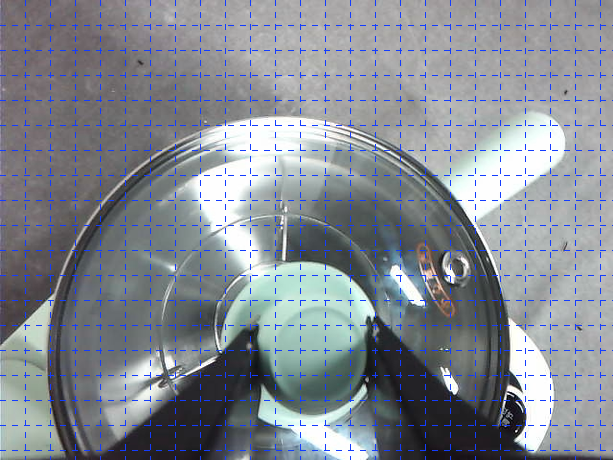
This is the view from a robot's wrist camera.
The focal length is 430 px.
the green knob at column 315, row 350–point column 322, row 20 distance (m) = 0.285
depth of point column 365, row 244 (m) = 0.185
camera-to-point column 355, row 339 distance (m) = 0.108
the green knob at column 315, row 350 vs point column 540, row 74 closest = green knob at column 315, row 350
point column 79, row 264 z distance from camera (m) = 0.146
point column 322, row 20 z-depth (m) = 0.324
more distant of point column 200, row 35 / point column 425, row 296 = point column 200, row 35
